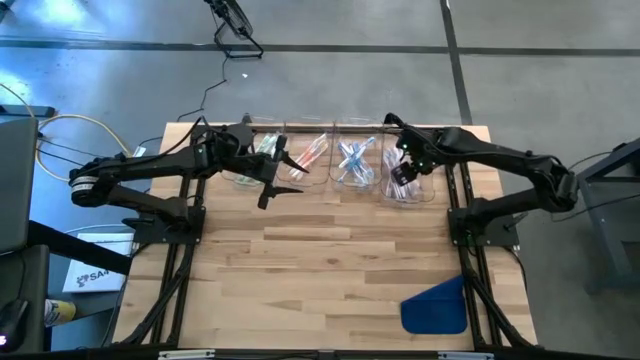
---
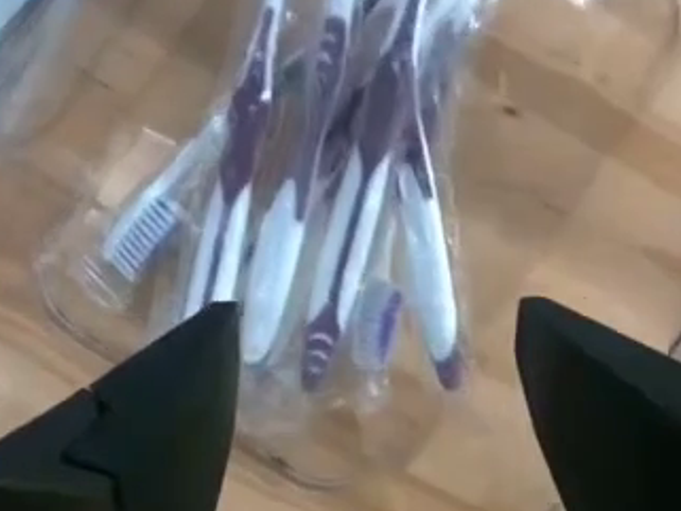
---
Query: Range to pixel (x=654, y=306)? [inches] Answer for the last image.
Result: about 9.6 inches
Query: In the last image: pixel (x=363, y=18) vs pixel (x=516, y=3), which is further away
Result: pixel (x=516, y=3)
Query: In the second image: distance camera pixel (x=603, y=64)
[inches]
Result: about 9.3 inches
